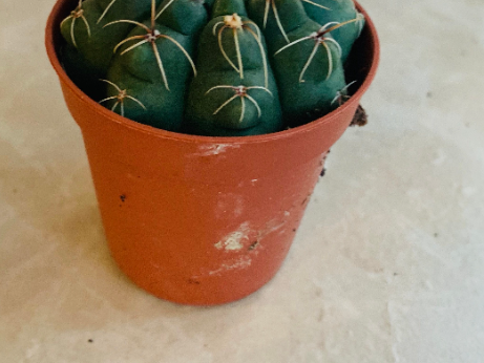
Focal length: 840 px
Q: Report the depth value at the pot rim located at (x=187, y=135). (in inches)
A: 5.4 in
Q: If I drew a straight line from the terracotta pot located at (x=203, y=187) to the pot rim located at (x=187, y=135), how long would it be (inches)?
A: 0.6 in
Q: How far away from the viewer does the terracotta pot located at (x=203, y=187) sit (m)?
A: 0.149 m
